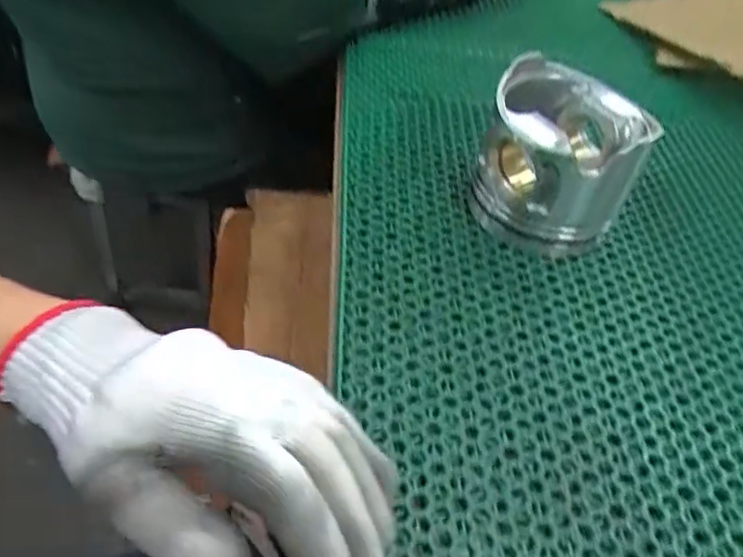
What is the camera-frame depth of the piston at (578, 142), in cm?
44.9
